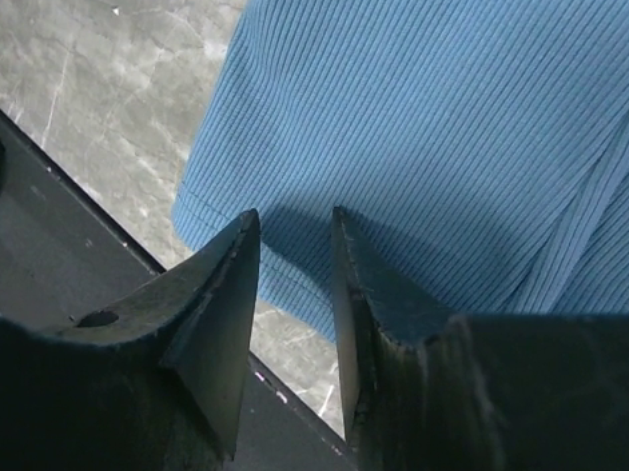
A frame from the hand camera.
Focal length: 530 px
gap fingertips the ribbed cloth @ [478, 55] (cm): 7
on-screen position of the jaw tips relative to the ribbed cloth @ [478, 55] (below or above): below
